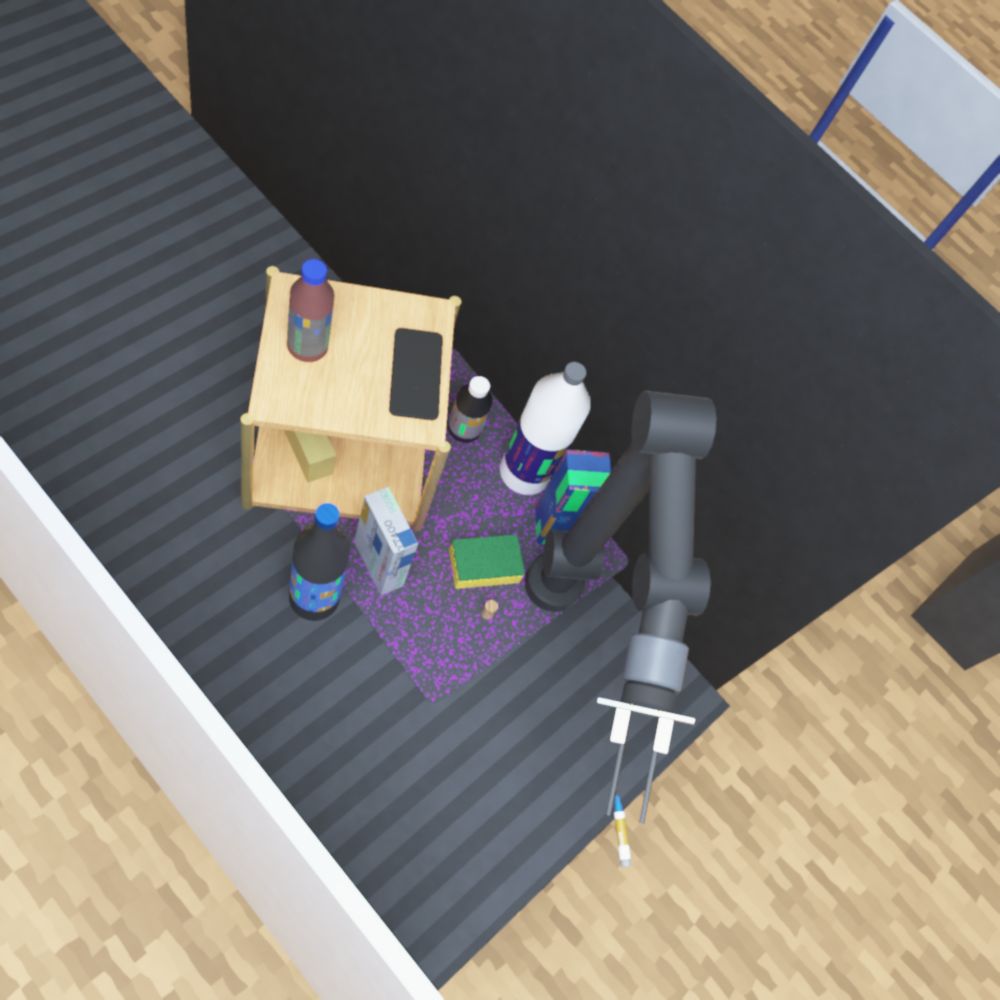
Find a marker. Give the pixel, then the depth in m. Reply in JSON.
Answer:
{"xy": [621, 833], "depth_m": 1.255}

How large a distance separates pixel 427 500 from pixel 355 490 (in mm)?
152

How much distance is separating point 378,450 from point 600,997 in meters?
1.188

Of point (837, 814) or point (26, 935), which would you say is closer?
point (26, 935)

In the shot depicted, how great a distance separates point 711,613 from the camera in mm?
2264

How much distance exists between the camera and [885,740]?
8.174ft

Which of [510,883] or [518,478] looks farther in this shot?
[518,478]

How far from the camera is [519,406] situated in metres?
2.385

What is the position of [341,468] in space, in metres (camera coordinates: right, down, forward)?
(-0.251, -0.050, 1.718)

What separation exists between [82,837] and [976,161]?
230.7 cm

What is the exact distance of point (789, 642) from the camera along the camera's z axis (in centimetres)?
255.0

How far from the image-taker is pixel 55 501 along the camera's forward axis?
1615 mm

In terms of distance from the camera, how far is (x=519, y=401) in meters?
2.373

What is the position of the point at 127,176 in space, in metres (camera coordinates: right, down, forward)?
(-0.652, -0.566, 1.895)

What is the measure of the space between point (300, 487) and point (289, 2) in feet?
3.627

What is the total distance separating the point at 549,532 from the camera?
161.0 cm

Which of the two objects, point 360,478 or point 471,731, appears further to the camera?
point 360,478

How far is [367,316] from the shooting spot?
1549 mm
